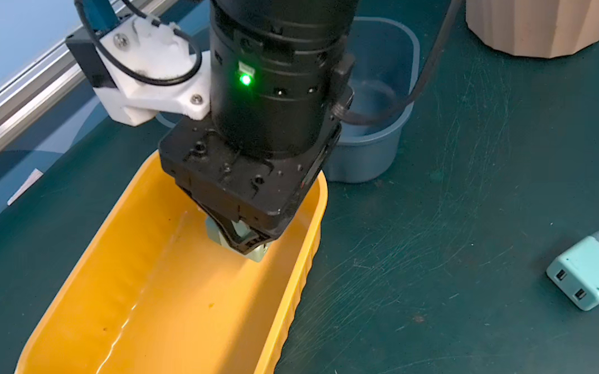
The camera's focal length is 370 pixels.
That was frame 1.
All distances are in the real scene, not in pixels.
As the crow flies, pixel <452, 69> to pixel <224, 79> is 33 cm.
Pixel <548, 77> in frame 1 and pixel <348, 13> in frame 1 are 35 cm apart.
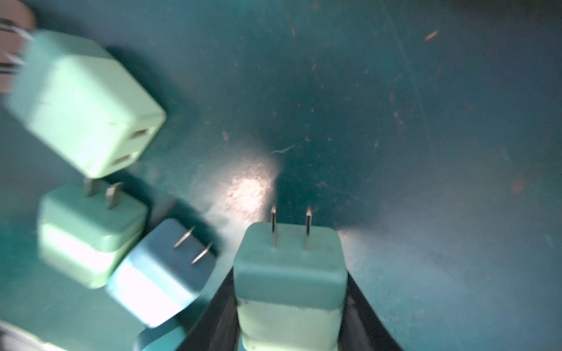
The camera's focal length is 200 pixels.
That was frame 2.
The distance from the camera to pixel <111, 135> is 9 cm.
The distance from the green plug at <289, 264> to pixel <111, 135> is 9 cm.
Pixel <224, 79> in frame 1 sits 17 cm from the camera.
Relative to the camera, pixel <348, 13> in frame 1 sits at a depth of 15 cm.
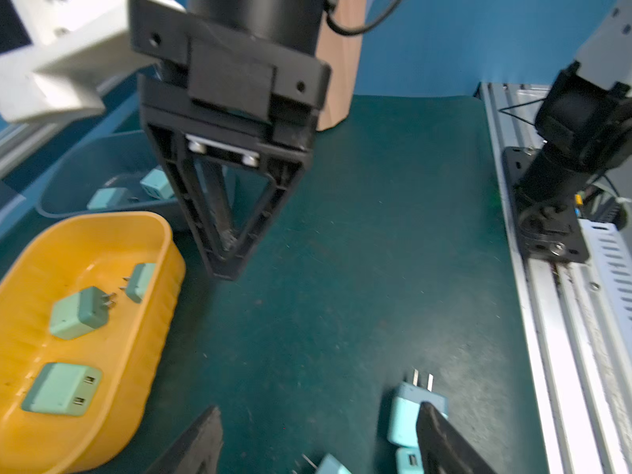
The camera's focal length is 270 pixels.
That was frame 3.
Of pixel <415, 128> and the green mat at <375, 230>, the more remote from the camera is pixel <415, 128>.
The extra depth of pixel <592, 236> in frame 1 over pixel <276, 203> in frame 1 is 9 cm.
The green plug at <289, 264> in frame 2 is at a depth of 7 cm.
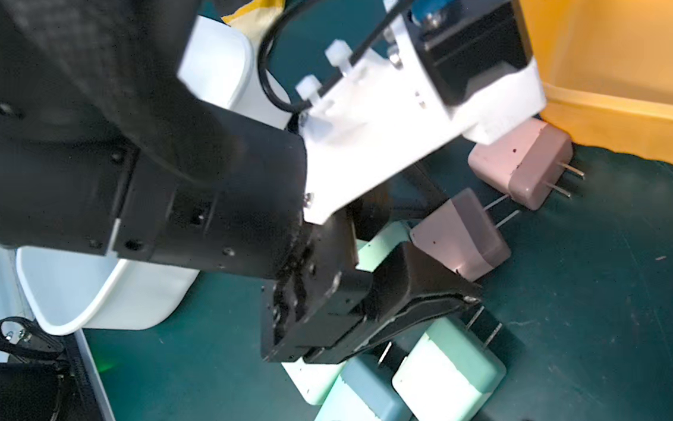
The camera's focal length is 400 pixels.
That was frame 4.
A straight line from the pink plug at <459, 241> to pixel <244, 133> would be 13 cm long.
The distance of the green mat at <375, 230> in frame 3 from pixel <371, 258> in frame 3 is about 4 cm.
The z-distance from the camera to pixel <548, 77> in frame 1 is 40 cm.
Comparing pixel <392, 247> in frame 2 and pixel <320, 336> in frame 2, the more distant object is pixel <392, 247> in frame 2.
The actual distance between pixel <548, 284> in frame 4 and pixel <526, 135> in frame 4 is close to 8 cm.
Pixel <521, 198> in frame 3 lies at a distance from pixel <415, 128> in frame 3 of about 20 cm.
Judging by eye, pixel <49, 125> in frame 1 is 44 cm from the camera.
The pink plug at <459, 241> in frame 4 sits 21 cm from the camera.
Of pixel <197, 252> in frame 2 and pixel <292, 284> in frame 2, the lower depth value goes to pixel <292, 284> in frame 2.
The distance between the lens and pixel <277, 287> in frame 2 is 7 cm.
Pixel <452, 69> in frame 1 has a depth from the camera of 42 cm.
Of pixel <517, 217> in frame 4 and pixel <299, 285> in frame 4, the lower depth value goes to pixel <299, 285> in frame 4.
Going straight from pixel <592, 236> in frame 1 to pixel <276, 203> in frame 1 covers 24 cm.
